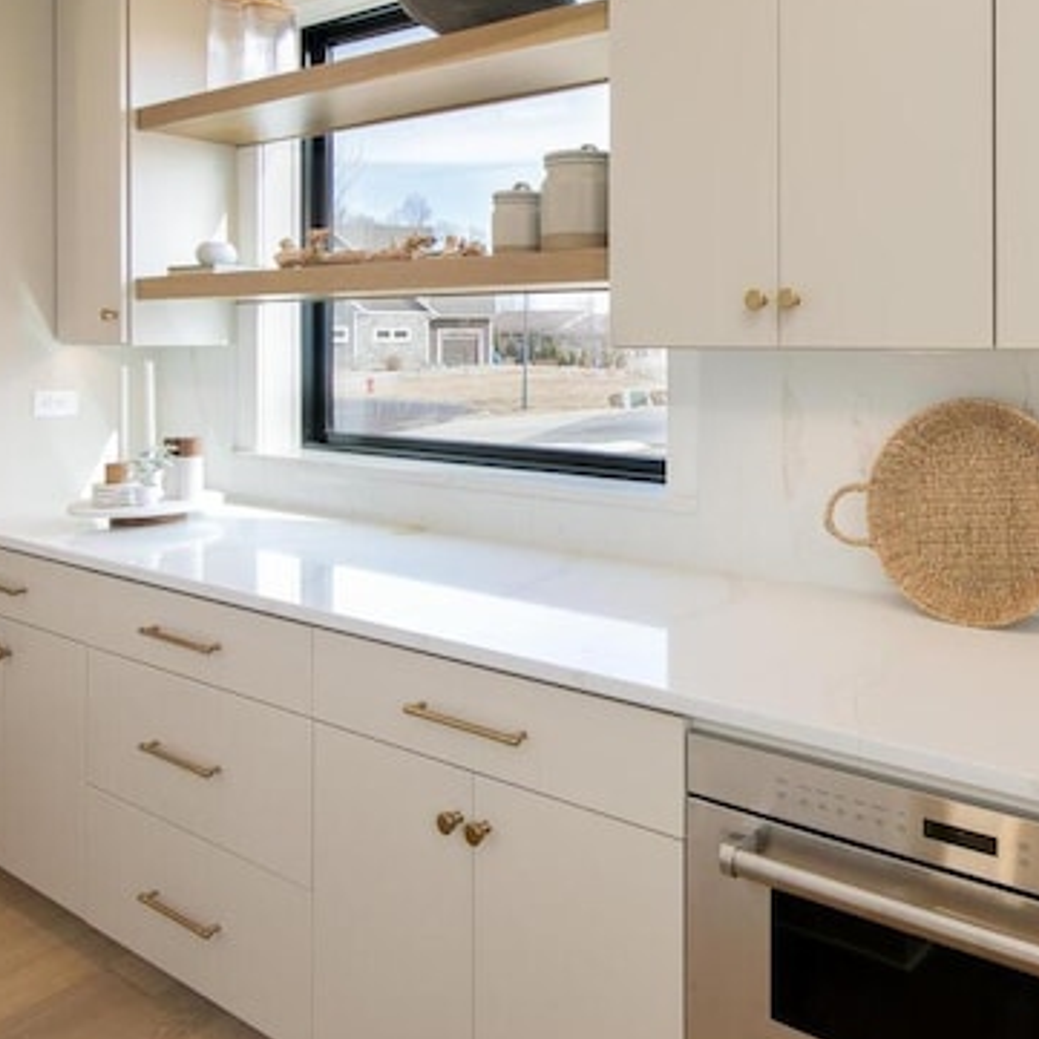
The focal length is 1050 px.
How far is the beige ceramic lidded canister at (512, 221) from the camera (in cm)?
202.9
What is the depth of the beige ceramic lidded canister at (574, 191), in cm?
193.2
